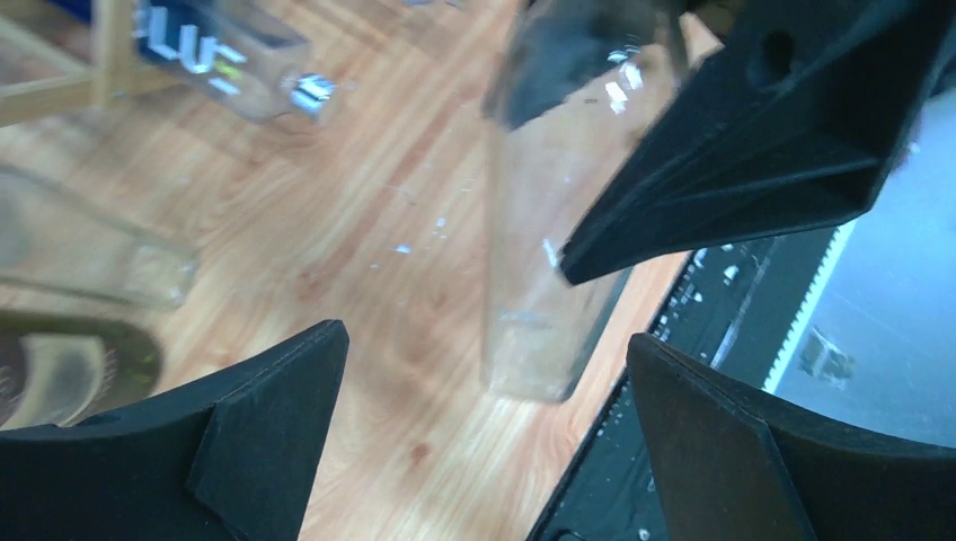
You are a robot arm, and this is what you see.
<question>If you covered the half of the photo that doesn't show the wine bottle at (81, 363), which half would stay visible, left or right?</question>
<answer>left</answer>
<question>Suppose the robot wants the rack at (117, 78) to leave its view as fast as possible. Should it rotate the camera right or left?</question>
<answer>right</answer>
<question>Which vertical rule-of-thirds line is the rack at (117, 78) farther from: right or left?</question>
<answer>right</answer>
<question>If a curtain were drawn across the photo starting from the right edge, would the wine bottle at (81, 363) be hidden before the centre is?</question>
<answer>no</answer>
